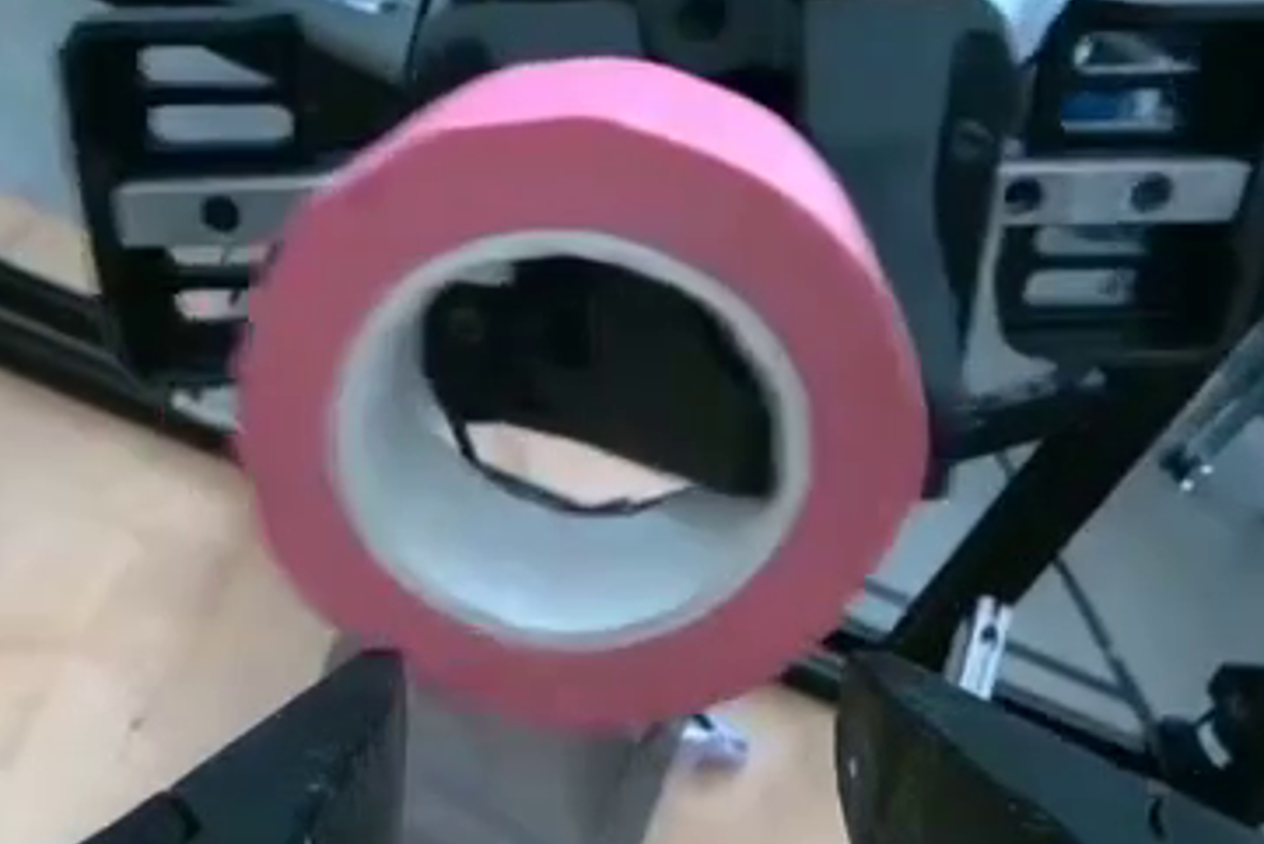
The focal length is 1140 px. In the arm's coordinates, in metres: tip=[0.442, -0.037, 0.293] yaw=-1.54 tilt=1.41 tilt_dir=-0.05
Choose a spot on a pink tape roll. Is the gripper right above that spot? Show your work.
Pink tape roll: pixel (582, 376)
Spot straight below the gripper: (614, 686)
Gap right in the picture ~ -0.006 m
Gap up in the picture ~ 0.047 m
Picture right, in the arm's axes = (cos(yaw), sin(yaw)) = (cos(-1.54), sin(-1.54)) = (0.031, -1.000)
Picture up, in the arm's axes = (-sin(yaw), cos(yaw)) = (1.000, 0.031)
Move = gap right * picture right + gap up * picture up = -0.006 * (0.031, -1.000) + 0.047 * (1.000, 0.031) = (0.047, 0.007) m
Target = tip + move = (0.442, -0.037) + (0.047, 0.007) = (0.489, -0.030) m
Length of the move = sqrt(0.047**2 + 0.007**2) = 0.048 m
Lined up (within 0.02 m)? 0.048 >= 0.02, so no
